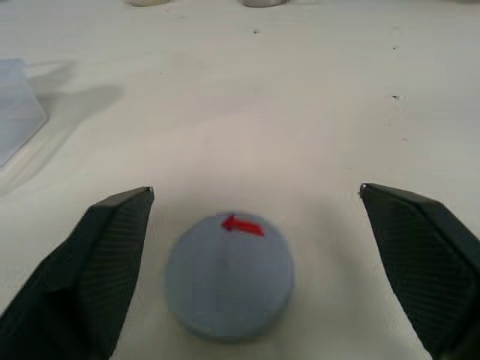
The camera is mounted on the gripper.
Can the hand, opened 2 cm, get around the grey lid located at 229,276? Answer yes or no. No
